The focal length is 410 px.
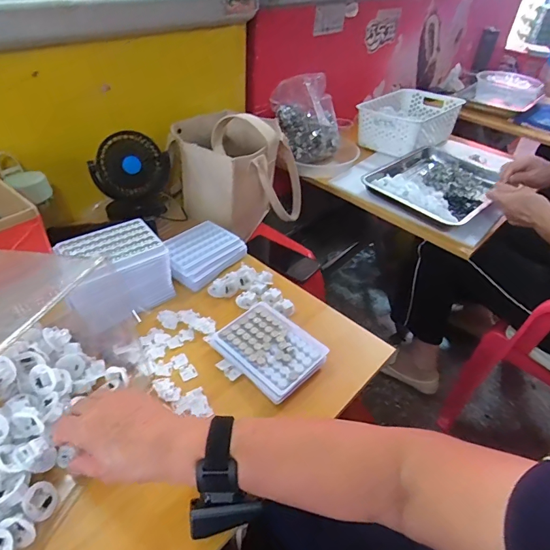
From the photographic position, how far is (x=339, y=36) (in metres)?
1.236

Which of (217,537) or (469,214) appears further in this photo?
(469,214)

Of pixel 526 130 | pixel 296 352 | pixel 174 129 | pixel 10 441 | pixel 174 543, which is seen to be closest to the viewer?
pixel 174 543

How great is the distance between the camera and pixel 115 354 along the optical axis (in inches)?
20.78

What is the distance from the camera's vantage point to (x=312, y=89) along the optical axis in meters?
1.048

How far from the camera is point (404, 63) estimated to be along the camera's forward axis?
56.94 inches

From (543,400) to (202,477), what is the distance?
3.870 ft

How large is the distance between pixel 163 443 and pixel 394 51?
144.6cm

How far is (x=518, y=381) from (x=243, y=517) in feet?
3.606

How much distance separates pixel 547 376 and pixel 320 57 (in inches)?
42.75

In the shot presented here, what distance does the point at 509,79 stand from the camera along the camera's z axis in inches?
71.29

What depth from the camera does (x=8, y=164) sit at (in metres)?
0.632

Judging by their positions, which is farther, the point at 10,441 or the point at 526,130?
the point at 526,130

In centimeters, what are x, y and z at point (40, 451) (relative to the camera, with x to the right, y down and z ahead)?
(-23.0, 17.4, 40.0)

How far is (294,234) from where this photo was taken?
152.2 centimetres

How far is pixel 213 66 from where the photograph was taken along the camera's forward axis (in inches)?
35.43

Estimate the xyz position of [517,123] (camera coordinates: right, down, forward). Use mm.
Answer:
(871, -545, 1461)

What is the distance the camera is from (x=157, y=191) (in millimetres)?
710

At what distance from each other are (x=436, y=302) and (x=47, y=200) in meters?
1.016

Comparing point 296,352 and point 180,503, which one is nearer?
point 180,503

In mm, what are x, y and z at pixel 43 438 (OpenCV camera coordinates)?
(-233, 165, 410)

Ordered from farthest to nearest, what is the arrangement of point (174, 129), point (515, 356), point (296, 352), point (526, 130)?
point (526, 130)
point (515, 356)
point (174, 129)
point (296, 352)

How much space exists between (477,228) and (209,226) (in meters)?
0.601
